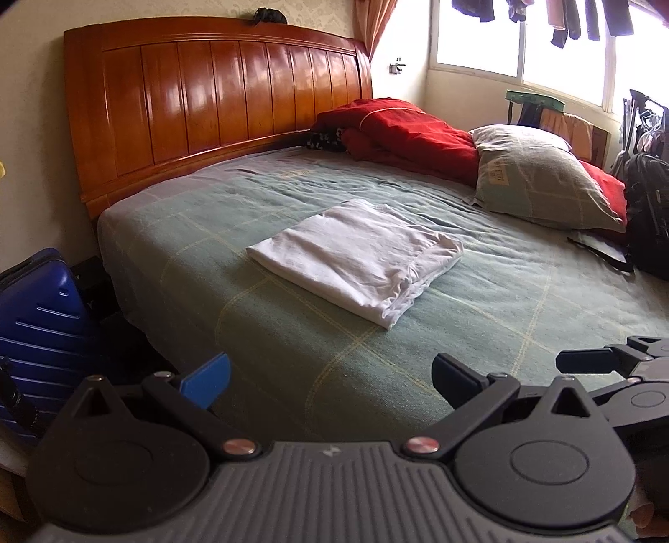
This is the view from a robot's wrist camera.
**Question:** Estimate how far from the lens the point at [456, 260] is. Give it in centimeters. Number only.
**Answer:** 45.2

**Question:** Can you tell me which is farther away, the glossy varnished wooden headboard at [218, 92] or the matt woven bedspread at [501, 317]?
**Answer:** glossy varnished wooden headboard

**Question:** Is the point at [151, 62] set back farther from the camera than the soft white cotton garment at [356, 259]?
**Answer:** Yep.

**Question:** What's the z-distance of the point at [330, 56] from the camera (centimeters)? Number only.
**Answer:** 119.8

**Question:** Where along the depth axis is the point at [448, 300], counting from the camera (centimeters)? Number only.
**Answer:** 38.0

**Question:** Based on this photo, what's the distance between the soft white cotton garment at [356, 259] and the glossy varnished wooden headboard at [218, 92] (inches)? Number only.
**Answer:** 33.3

